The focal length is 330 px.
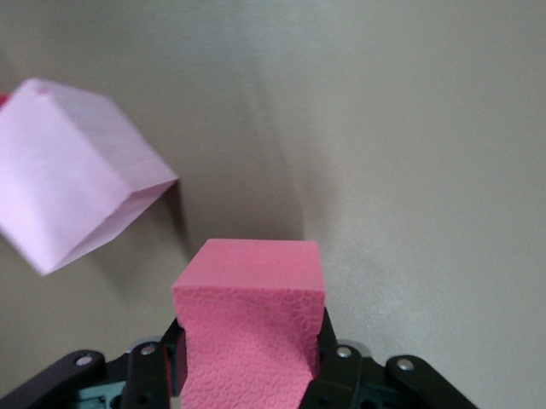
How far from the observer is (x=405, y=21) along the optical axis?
0.18 meters

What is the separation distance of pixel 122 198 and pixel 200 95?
0.265 feet

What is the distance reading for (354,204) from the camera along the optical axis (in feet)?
0.65

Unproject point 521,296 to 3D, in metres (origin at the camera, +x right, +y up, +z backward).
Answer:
(0.151, -0.054, -0.201)

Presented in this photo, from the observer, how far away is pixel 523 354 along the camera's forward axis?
0.682ft

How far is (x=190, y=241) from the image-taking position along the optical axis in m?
0.21

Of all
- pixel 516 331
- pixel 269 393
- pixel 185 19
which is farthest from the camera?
pixel 516 331

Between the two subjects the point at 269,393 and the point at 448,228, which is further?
the point at 448,228

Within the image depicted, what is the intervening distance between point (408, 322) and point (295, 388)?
10.9 cm

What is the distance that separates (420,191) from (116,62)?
0.19m

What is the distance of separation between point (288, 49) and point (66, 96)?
115mm

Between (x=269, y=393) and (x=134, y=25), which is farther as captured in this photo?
(x=134, y=25)

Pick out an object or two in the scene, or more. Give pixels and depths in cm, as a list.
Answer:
- red block (252, 329): 12.5 cm

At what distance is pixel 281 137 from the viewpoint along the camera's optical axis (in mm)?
192

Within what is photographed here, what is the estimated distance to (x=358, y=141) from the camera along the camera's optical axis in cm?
19.0

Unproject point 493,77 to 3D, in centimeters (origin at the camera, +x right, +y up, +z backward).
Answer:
(12.0, 7.2, -18.0)

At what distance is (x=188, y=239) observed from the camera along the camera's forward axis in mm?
206

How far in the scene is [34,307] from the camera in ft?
0.72
